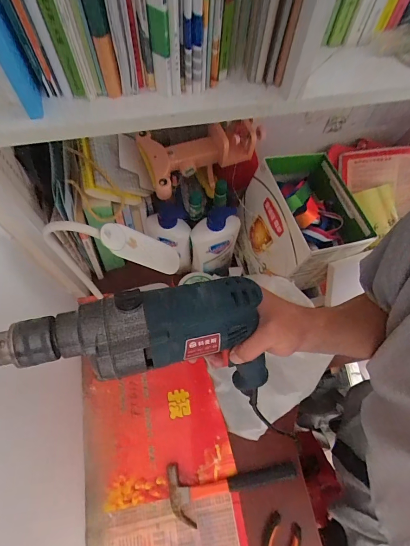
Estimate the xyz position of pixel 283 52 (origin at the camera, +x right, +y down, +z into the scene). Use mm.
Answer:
(77, -217, 310)

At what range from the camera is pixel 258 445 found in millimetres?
608

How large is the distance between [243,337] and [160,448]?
419 millimetres

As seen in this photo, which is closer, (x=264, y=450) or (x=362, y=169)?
(x=264, y=450)

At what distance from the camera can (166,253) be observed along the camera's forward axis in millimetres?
507

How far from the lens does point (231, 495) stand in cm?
58.5

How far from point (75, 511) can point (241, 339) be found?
0.51 m

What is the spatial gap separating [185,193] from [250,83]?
0.957ft

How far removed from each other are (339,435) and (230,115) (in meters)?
0.67

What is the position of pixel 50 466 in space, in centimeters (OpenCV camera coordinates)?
(-27.6, 34.8, 56.5)

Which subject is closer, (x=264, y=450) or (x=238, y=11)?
(x=238, y=11)

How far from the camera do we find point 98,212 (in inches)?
22.21

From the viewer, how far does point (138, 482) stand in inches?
23.39

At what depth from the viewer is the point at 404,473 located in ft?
1.09

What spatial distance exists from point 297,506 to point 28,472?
485 millimetres

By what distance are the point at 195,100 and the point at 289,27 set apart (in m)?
0.11

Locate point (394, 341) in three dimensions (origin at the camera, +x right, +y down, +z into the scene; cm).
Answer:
(22.1, 7.9, 36.6)

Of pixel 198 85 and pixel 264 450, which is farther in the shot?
pixel 264 450

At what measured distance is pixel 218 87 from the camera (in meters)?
0.34

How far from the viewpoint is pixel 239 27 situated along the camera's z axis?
303 millimetres

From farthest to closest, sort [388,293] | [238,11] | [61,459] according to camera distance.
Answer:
[61,459] > [388,293] > [238,11]

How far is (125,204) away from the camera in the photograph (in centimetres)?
58.1

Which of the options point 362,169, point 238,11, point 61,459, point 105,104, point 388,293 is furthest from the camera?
point 362,169
